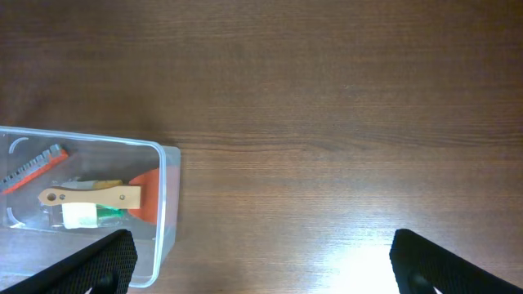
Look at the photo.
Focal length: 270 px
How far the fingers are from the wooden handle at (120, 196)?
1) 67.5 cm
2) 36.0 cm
2
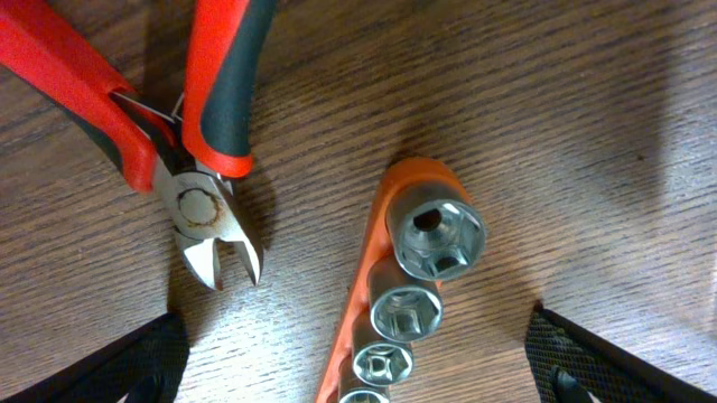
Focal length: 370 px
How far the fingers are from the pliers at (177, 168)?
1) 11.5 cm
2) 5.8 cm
2
